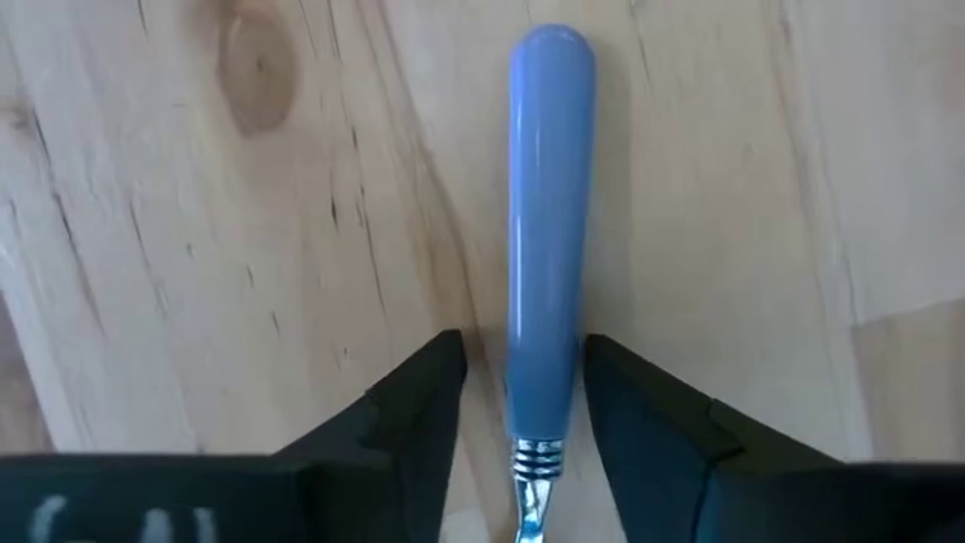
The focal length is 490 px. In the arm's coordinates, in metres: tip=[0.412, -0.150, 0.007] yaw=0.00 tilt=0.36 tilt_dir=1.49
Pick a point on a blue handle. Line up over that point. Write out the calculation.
Blue handle: pixel (545, 227)
Going straight down, the gripper lands at: (531, 360)
Offset right in the picture: about 0.001 m
Offset up in the picture: about 0.029 m
Picture right, in the arm's axes = (cos(yaw), sin(yaw)) = (cos(0.00), sin(0.00)) = (1.000, 0.000)
Picture up, in the arm's axes = (-sin(yaw), cos(yaw)) = (0.000, 1.000)
Move = offset right * picture right + offset up * picture up = 0.001 * (1.000, 0.000) + 0.029 * (0.000, 1.000) = (0.001, 0.029) m
Goal = tip + move = (0.412, -0.150) + (0.001, 0.029) = (0.413, -0.121) m
Distance to move = sqrt(0.001^2 + 0.029^2) = 0.029 m
Lined up before moving (within 0.02 m)? 0.029 >= 0.02, so no
